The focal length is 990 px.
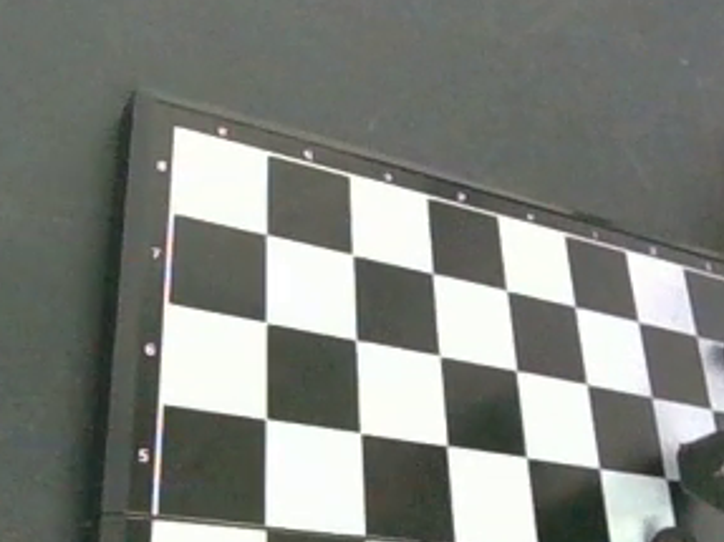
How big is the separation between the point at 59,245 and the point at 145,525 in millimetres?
92

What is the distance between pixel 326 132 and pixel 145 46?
73 mm

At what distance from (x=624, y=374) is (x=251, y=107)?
0.17m

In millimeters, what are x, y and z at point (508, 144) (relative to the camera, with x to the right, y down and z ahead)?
(61, -53, 423)

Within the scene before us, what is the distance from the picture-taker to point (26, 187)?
0.30 meters

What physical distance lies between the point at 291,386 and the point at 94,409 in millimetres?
58

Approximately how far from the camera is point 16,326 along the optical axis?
0.28m

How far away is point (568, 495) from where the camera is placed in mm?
331

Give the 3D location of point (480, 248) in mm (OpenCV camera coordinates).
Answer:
(43, -8, 363)

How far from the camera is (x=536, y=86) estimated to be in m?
0.45

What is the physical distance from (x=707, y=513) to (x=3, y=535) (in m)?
0.24

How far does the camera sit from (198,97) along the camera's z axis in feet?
1.15

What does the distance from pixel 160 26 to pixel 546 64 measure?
0.622ft

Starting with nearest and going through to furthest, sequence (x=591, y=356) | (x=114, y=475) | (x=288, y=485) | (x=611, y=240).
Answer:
(x=114, y=475)
(x=288, y=485)
(x=591, y=356)
(x=611, y=240)

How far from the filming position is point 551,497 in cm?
32.6

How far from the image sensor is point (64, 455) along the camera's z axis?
269 mm

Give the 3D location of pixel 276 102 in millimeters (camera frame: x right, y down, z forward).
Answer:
(-32, -62, 367)

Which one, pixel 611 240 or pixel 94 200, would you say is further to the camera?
pixel 611 240

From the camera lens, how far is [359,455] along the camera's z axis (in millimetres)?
298

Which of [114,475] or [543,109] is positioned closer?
[114,475]

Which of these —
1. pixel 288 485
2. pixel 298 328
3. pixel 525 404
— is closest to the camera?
pixel 288 485

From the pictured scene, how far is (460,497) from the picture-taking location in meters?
0.31

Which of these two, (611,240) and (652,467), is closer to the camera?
(652,467)
